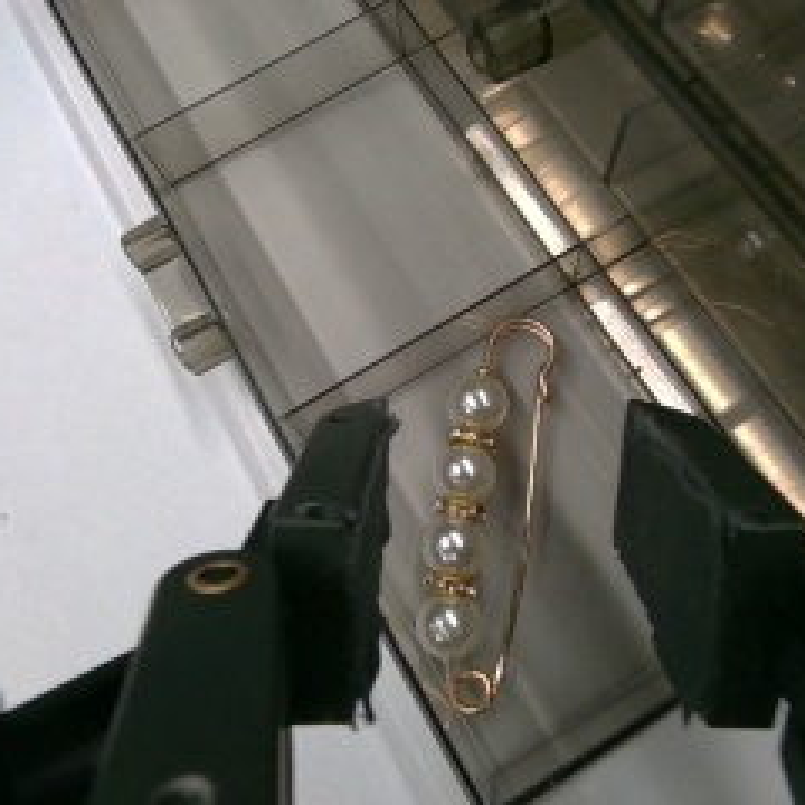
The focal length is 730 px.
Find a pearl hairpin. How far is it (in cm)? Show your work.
Pixel: (451, 628)
Edge pixels: (449, 693), (517, 320)
Apparent span = sqrt((517 - 449)^2 + (693 - 320)^2) = 379 px
Physical span: about 7.5 cm
Distance = focal length * physical span / apparent span = 730 * 7.5 / 379 = 14.4 cm
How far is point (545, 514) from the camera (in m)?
0.142
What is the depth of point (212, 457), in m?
0.151
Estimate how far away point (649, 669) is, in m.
0.132
